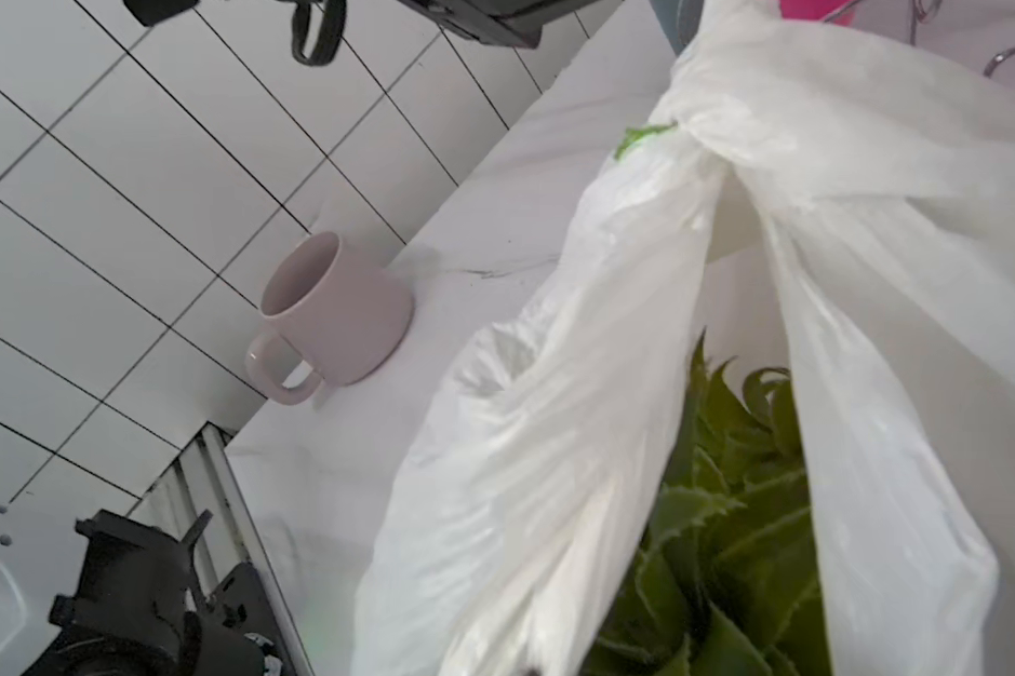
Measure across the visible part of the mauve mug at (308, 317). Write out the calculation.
Real span ~ 12.0 cm
Edge pixels: (262, 294), (388, 358)
Apparent span = sqrt((388 - 262)**2 + (358 - 294)**2) = 141 px
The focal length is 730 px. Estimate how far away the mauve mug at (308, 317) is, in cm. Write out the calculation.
Depth = focal length * real span / apparent span = 730 * 12.0 / 141 = 62.1 cm
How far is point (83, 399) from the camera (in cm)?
62.6
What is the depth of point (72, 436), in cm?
62.9
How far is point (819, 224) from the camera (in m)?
0.105
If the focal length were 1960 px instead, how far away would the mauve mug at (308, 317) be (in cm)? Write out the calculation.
Depth = focal length * real span / apparent span = 1960 * 12.0 / 141 = 166.8 cm
